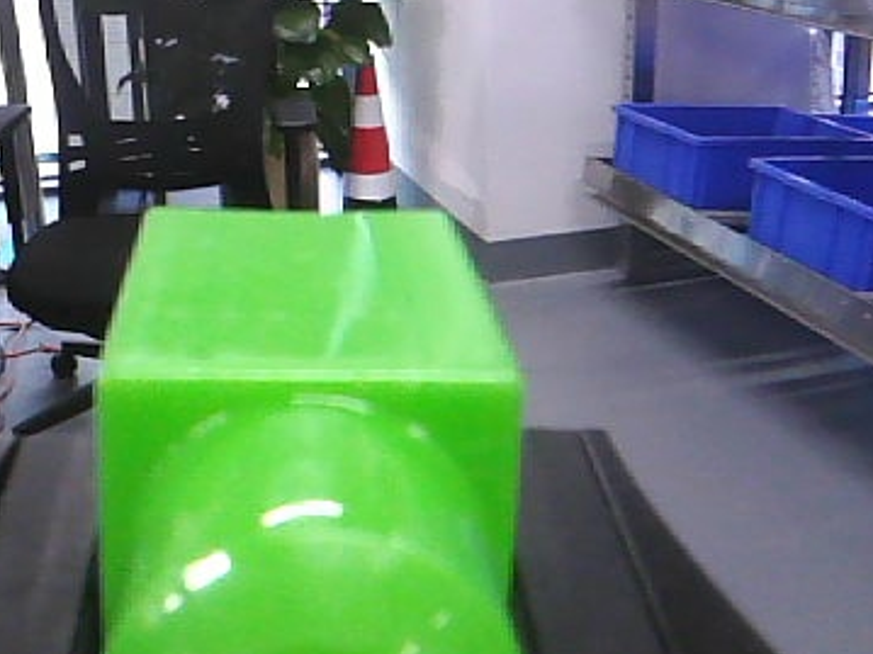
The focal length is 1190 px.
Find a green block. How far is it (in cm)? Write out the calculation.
Location: (305, 346)
Edge pixels: (98, 506), (516, 506)
Apparent size = 516 − 98 = 418 px
Physical size ≈ 3.0 cm
Depth = focal length × physical size ÷ apparent size = 1190 × 3.0 ÷ 418 = 8.5 cm
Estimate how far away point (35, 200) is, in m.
2.266
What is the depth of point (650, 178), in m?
2.488
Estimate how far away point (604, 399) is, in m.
2.328
